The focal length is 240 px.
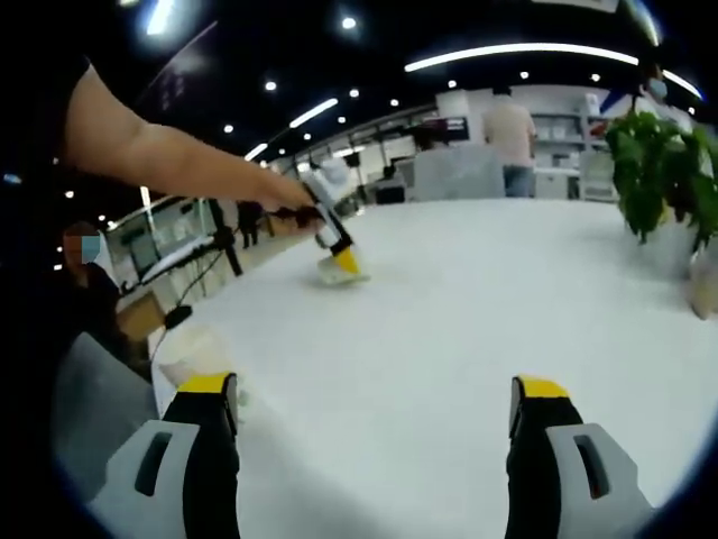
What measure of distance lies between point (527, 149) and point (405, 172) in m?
1.214

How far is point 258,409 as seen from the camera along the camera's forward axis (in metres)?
0.204

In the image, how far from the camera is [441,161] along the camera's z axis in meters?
1.009

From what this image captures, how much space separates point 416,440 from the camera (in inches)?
5.91

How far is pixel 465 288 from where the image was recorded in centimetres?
33.7

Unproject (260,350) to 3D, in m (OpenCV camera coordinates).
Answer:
(-0.159, 0.112, 0.304)

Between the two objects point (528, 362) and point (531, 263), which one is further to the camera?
point (531, 263)

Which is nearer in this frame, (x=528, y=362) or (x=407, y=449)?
(x=407, y=449)

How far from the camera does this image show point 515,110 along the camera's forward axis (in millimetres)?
1439

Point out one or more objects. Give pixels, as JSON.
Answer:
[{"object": "potted plant", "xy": [662, 180]}]

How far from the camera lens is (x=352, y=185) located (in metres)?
0.373

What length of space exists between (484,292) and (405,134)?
5.745 meters

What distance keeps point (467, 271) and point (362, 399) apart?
0.916 feet

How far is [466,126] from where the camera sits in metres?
2.408

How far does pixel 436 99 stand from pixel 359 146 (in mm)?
2268

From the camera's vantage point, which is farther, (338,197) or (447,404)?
(338,197)

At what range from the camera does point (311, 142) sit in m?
5.518

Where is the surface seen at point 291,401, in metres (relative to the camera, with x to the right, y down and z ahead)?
(-0.083, 0.134, 0.212)
